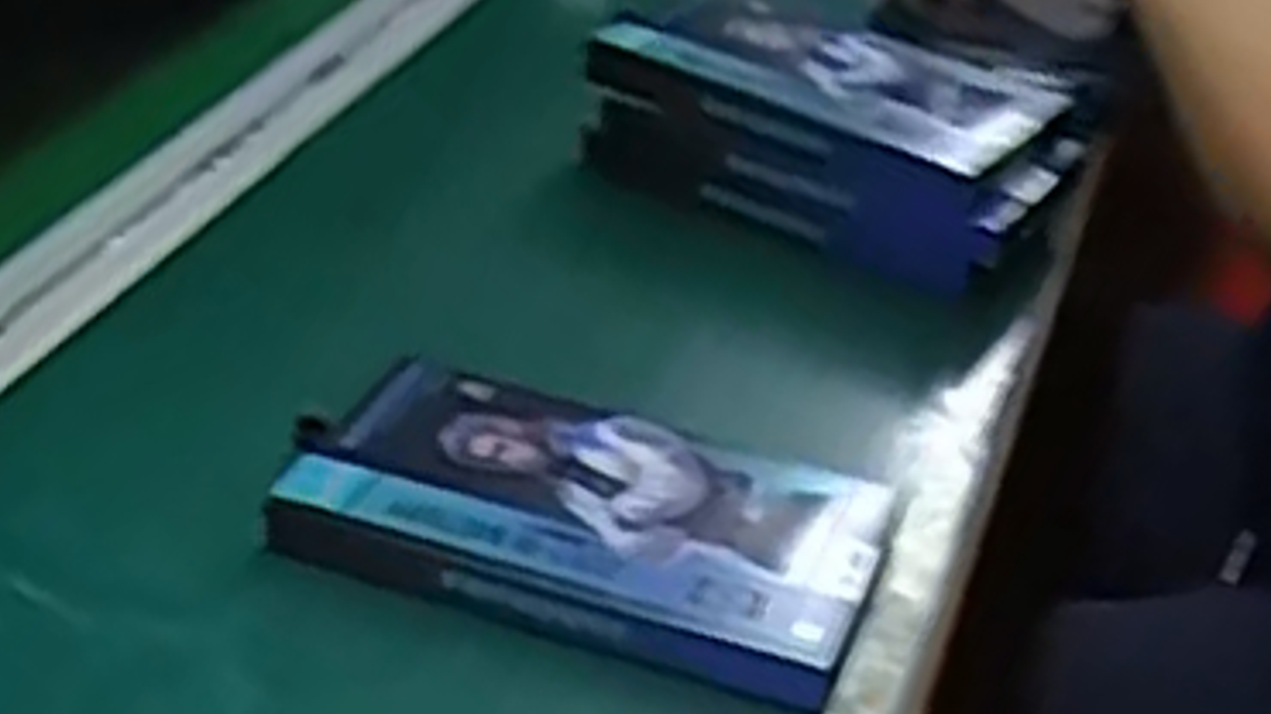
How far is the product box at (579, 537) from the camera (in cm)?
59.8
